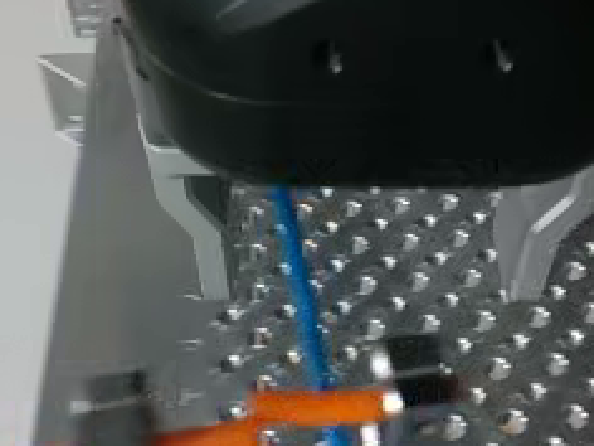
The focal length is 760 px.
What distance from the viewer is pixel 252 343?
0.268 m

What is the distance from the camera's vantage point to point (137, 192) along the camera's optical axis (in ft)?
1.040

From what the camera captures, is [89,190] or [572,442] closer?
[572,442]

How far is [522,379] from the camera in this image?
255 millimetres

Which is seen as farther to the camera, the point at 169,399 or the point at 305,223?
the point at 305,223

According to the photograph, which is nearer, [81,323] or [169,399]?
[169,399]

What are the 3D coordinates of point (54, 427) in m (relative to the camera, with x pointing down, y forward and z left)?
(0.065, 0.243, 0.077)

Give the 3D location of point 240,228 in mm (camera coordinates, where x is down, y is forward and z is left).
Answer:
(2, 303, 22)

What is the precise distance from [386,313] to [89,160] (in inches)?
5.71

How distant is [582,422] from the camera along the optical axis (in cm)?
24.5

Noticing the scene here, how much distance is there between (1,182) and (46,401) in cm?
17.6

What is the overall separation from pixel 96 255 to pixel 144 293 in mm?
28

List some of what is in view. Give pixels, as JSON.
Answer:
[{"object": "orange sleeve", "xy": [315, 406]}]

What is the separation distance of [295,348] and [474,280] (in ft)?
0.248

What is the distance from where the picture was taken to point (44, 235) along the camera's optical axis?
366 mm

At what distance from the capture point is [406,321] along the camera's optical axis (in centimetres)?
27.2

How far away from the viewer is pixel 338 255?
0.961 feet

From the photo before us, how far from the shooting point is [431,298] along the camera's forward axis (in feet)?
0.915
